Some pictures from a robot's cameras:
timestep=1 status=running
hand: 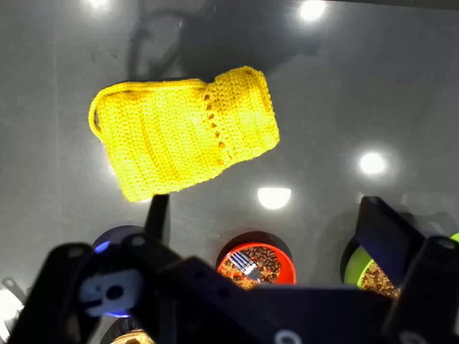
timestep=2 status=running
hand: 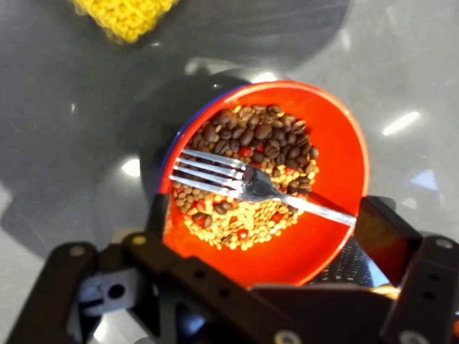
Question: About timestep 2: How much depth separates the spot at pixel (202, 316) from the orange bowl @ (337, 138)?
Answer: 15.4cm

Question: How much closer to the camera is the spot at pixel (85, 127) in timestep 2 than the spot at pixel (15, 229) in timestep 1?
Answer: 33.3cm

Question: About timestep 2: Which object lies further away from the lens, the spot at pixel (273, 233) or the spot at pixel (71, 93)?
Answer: the spot at pixel (273, 233)

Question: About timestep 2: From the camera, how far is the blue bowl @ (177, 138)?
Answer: 20.1cm

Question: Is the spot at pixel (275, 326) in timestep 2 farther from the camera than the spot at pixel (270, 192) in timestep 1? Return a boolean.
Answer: false

